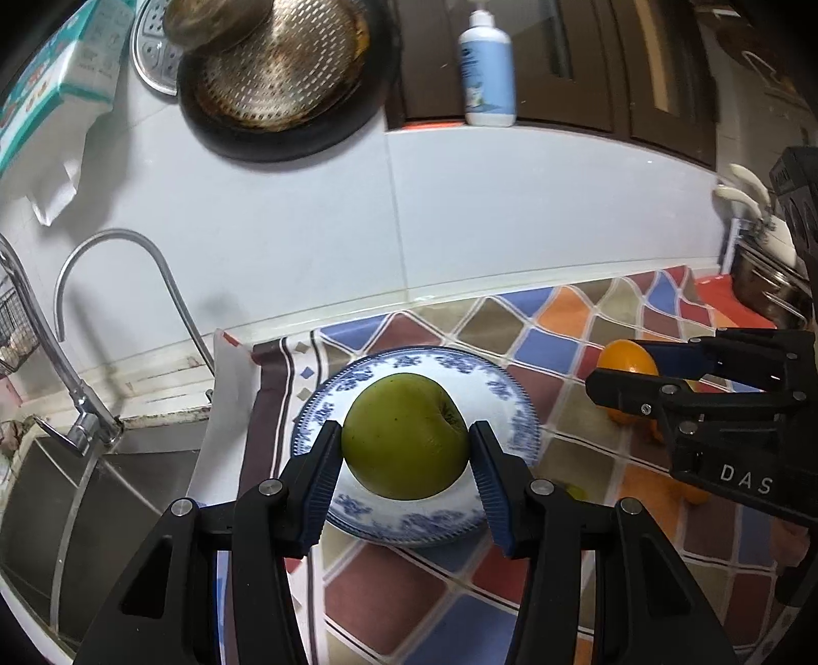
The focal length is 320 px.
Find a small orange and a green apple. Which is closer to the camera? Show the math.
Small orange: pixel (623, 354), depth ≈ 12.9 cm
Green apple: pixel (404, 435), depth ≈ 9.4 cm
Comparison: 9.4 < 12.9
Closer: green apple
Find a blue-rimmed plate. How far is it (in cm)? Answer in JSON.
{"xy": [481, 389], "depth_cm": 29.7}
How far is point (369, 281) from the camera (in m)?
0.358
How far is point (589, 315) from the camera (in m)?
0.380
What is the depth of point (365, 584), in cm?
16.9
